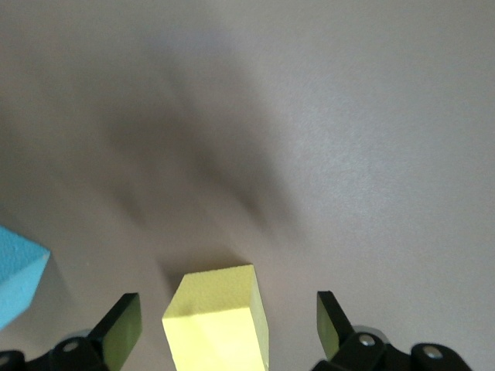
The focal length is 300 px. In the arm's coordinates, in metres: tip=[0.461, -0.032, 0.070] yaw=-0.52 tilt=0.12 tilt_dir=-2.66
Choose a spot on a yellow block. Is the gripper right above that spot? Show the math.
Yellow block: pixel (217, 317)
Going straight down, the gripper lands at: (241, 240)
Error right in the picture ≈ -0.009 m
Error up in the picture ≈ -0.026 m
Picture right, in the arm's axes = (cos(yaw), sin(yaw)) = (cos(-0.52), sin(-0.52)) = (0.868, -0.497)
Picture up, in the arm's axes = (-sin(yaw), cos(yaw)) = (0.497, 0.868)
Move = error right × picture right + error up × picture up = -0.009 × (0.868, -0.497) + (-0.026) × (0.497, 0.868) = (-0.021, -0.018) m
Goal = tip + move = (0.461, -0.032) + (-0.021, -0.018) = (0.440, -0.050) m
Distance to move = √((-0.021)² + (-0.018)²) = 0.028 m
Lined up (within 0.02 m)? 0.028 ≥ 0.02, so no
